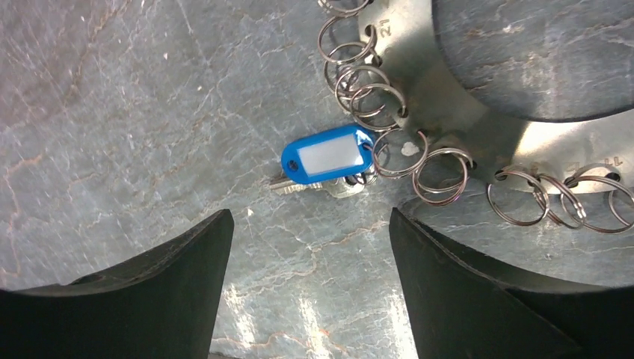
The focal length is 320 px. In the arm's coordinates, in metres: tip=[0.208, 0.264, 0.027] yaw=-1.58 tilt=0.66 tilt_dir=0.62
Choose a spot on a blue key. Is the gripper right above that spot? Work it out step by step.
Blue key: at (327, 156)
Where the gripper would land: (326, 202)
Error right in the image: about 0.003 m
Error up in the image: about 0.026 m
Image right, in the arm's axes = (cos(yaw), sin(yaw)) = (cos(-1.58), sin(-1.58)) = (-0.009, -1.000)
Image up, in the arm's axes = (-sin(yaw), cos(yaw)) = (1.000, -0.009)
Move = error right * image right + error up * image up = 0.003 * (-0.009, -1.000) + 0.026 * (1.000, -0.009) = (0.026, -0.003) m
New position = tip + move = (0.208, 0.264) + (0.026, -0.003) = (0.234, 0.261) m
Distance to move = sqrt(0.026^2 + (-0.003)^2) = 0.026 m
Lined up (within 0.02 m)? 0.026 >= 0.02, so no
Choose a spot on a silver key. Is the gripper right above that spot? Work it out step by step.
Silver key: at (282, 186)
Where the gripper would land: (326, 202)
Error right in the image: about -0.025 m
Error up in the image: about 0.005 m
Image right, in the arm's axes = (cos(yaw), sin(yaw)) = (cos(-1.58), sin(-1.58)) = (-0.009, -1.000)
Image up, in the arm's axes = (-sin(yaw), cos(yaw)) = (1.000, -0.009)
Move = error right * image right + error up * image up = -0.025 * (-0.009, -1.000) + 0.005 * (1.000, -0.009) = (0.005, 0.025) m
New position = tip + move = (0.208, 0.264) + (0.005, 0.025) = (0.213, 0.289) m
Distance to move = sqrt(0.005^2 + 0.025^2) = 0.025 m
Lined up (within 0.02 m)? 0.025 >= 0.02, so no
